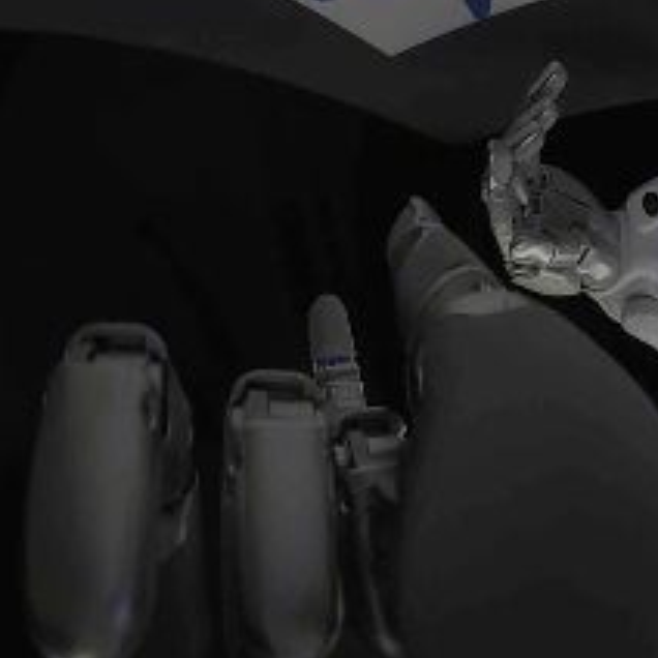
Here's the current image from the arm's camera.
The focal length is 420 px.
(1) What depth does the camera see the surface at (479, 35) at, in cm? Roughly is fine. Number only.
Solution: 38
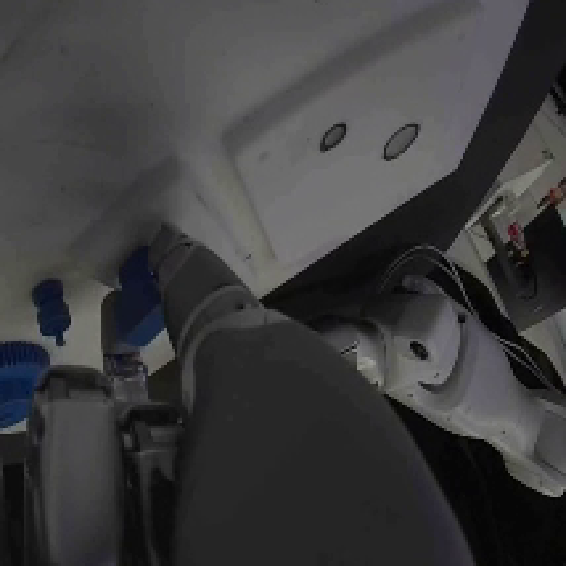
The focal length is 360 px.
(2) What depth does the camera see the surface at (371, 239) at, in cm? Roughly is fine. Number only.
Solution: 36
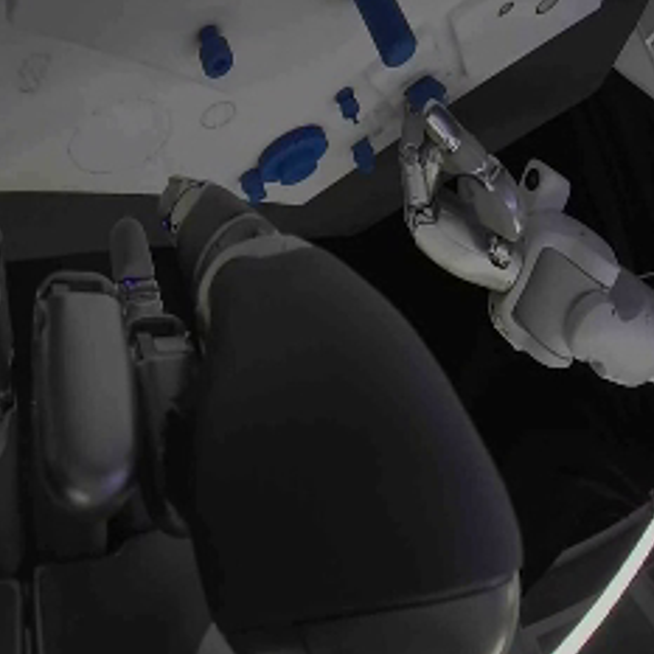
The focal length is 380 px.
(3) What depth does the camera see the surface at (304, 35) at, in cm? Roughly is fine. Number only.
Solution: 17
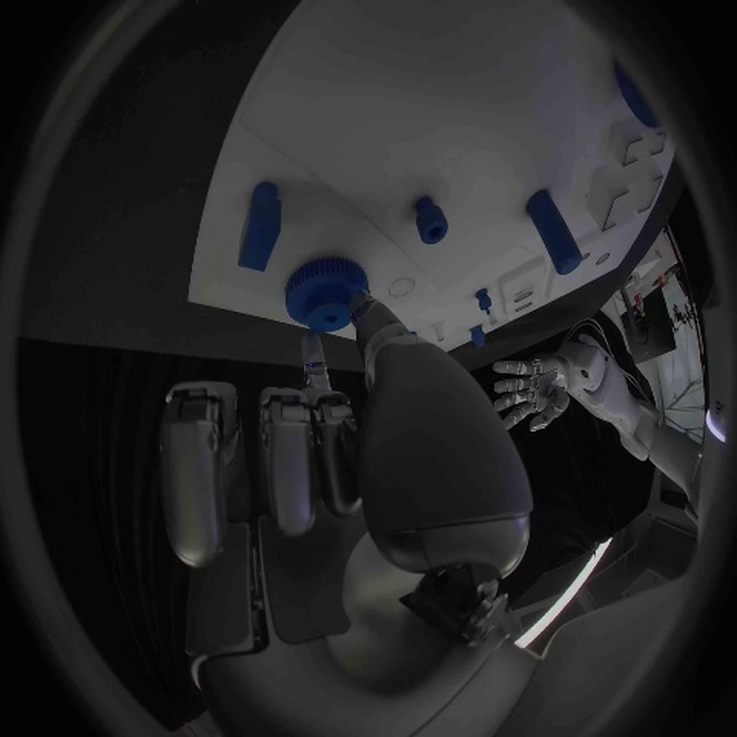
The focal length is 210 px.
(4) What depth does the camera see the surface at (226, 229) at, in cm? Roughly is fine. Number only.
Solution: 9
